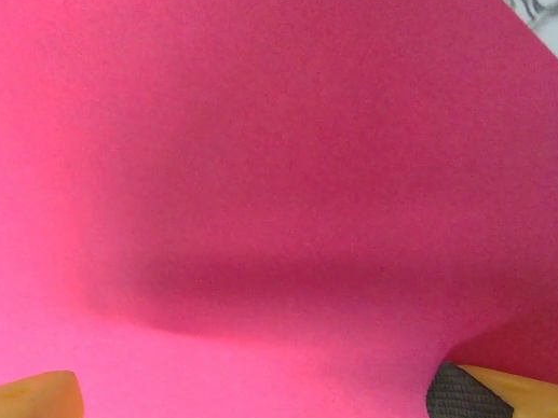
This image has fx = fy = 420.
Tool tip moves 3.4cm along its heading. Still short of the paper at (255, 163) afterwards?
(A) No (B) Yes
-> A
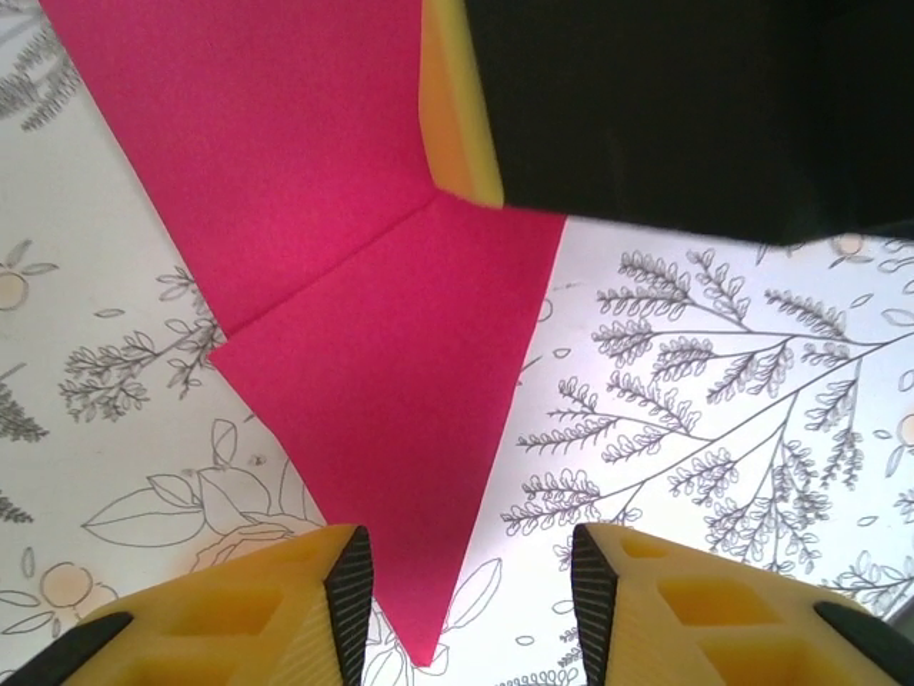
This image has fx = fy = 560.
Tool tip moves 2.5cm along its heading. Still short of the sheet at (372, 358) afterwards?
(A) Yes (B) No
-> A
